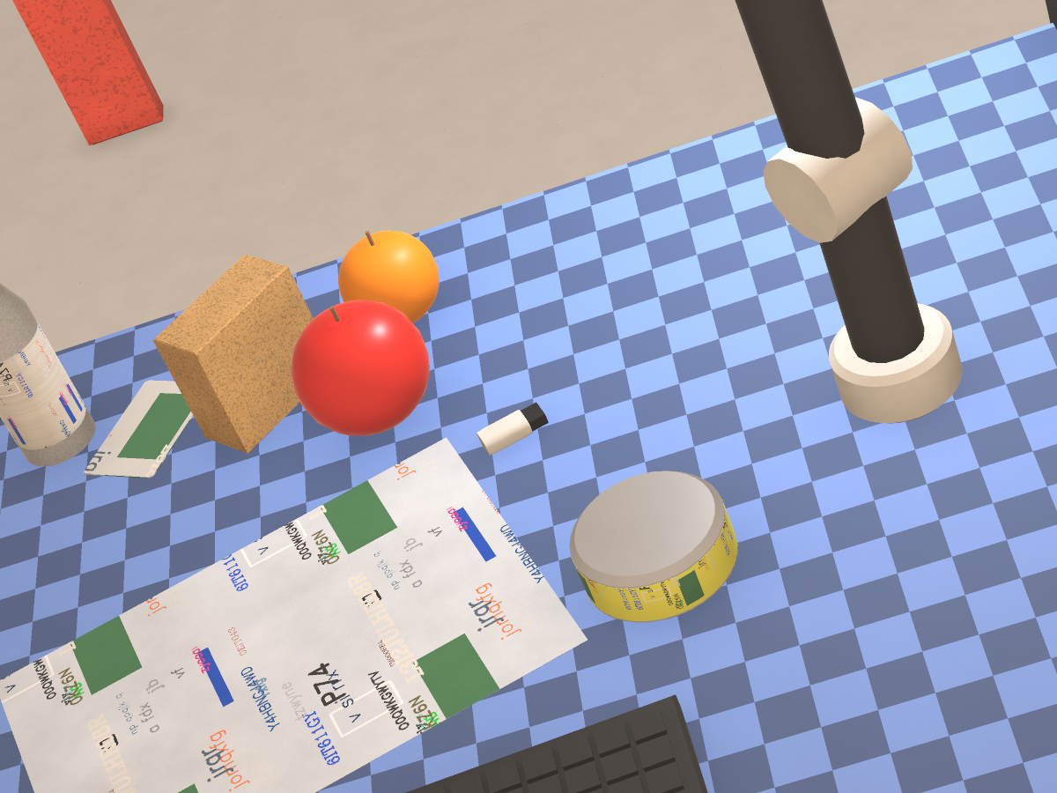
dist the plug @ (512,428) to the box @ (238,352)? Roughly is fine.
0.2 metres

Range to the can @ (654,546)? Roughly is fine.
1.3 metres

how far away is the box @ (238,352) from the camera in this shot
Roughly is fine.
1.5 metres

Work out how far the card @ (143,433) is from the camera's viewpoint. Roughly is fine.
1.6 metres

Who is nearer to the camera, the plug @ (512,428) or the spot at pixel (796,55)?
the spot at pixel (796,55)

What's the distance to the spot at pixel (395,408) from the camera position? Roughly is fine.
1.5 metres

